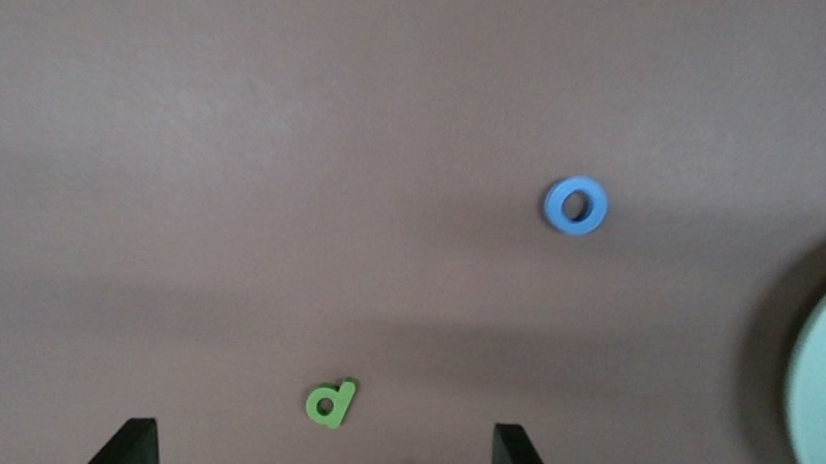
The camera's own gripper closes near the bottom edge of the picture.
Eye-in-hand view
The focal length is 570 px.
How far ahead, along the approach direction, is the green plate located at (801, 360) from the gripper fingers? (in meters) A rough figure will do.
Close to 0.14 meters.
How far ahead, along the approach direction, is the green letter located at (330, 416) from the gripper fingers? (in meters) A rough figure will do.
Close to 0.18 meters.
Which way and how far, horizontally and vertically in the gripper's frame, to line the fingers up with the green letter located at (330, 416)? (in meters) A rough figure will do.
It's 0.01 meters left and 0.06 meters down in the gripper's frame.
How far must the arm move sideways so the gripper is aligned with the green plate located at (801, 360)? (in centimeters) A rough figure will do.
Looks like 25 centimeters right.
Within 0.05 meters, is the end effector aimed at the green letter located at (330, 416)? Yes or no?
no
